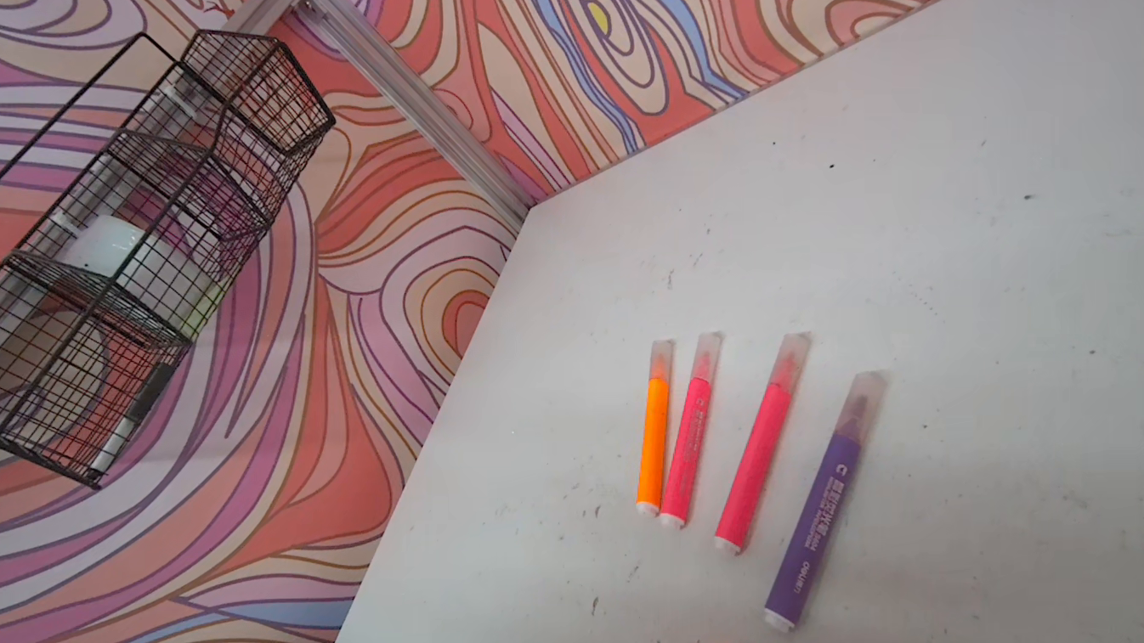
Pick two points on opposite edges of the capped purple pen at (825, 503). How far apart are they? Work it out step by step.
Physical size: about 14.3 cm
Opposite edges: (777, 627), (877, 374)
Size in pixels = sqrt((877 - 777)^2 + (627 - 374)^2) = 272 px
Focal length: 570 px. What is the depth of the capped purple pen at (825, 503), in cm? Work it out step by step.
Depth = focal length * physical size / size in pixels = 570 * 14.3 / 272 = 30.0 cm
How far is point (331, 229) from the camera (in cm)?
67.9
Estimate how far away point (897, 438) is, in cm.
29.8
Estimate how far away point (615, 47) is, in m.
0.620
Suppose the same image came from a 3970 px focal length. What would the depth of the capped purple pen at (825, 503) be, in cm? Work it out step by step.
Depth = focal length * physical size / size in pixels = 3970 * 14.3 / 272 = 208.7 cm
